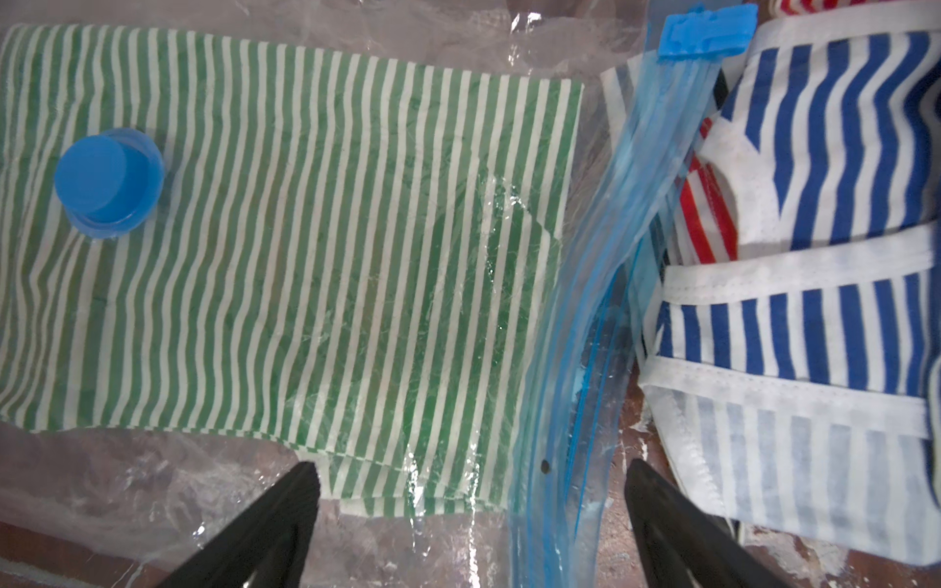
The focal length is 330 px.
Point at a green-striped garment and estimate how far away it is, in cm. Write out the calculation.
Pixel: (306, 244)
Edge pixels: (247, 436), (296, 46)
Apparent span = √((296 − 247)² + (436 − 46)²) = 393 px
Actual span ≈ 19.1 cm
Depth = focal length × actual span ÷ apparent span = 330 × 19.1 ÷ 393 = 16.0 cm
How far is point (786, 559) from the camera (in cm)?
15.4
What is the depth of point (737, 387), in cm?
12.0
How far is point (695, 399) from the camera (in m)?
0.128
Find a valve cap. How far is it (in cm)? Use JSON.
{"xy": [106, 183], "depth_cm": 15.4}
